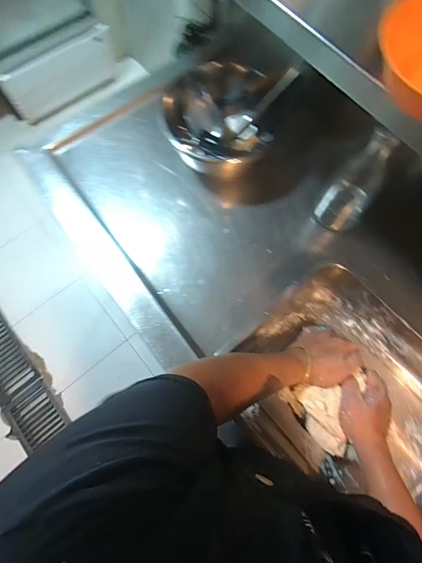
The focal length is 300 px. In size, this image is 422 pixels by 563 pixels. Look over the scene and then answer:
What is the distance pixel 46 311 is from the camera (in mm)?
1430

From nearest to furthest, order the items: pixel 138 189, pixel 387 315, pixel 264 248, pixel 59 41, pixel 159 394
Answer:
1. pixel 159 394
2. pixel 387 315
3. pixel 264 248
4. pixel 138 189
5. pixel 59 41

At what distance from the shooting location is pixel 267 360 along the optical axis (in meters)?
0.457

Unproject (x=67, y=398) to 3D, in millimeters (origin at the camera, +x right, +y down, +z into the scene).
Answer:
(-635, 518, 1343)

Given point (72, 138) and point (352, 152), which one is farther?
point (72, 138)

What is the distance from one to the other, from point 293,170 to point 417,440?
590mm

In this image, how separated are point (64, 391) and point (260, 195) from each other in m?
1.208

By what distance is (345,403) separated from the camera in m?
0.488

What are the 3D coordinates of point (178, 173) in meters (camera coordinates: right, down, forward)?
(-0.080, -0.265, 0.748)

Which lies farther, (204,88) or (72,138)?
(72,138)

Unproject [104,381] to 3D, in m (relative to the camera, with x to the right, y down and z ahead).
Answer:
(-0.468, 0.439, 1.342)

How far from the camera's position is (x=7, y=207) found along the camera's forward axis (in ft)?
5.373

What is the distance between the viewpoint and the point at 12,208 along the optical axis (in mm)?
1640

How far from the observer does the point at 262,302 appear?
623 millimetres

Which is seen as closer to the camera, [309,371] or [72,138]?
[309,371]

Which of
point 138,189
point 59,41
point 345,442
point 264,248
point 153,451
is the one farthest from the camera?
point 59,41

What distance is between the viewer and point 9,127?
5.692 feet

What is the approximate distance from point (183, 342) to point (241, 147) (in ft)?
1.504

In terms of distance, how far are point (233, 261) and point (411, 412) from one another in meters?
0.450

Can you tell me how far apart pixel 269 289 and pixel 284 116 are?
0.375 meters

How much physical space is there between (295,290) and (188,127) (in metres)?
0.464

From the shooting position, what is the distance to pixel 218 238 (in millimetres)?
683

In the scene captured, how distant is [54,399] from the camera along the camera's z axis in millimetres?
1339
